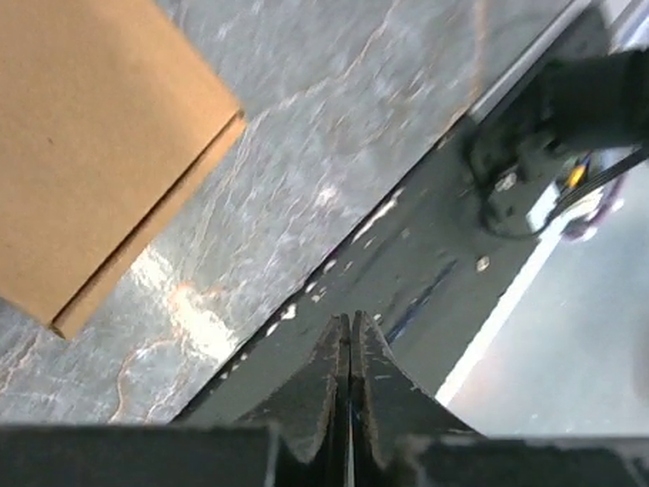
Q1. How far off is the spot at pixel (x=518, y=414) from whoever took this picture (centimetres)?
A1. approx. 38.6 centimetres

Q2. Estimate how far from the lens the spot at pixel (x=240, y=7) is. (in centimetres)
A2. approx. 24.5 centimetres

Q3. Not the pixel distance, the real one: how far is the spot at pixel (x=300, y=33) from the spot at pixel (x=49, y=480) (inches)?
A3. approx. 10.1 inches

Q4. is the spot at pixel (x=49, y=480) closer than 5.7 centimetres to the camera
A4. yes

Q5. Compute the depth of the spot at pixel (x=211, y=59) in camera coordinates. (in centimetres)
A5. approx. 23.8 centimetres

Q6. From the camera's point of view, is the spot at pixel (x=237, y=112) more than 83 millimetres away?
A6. yes

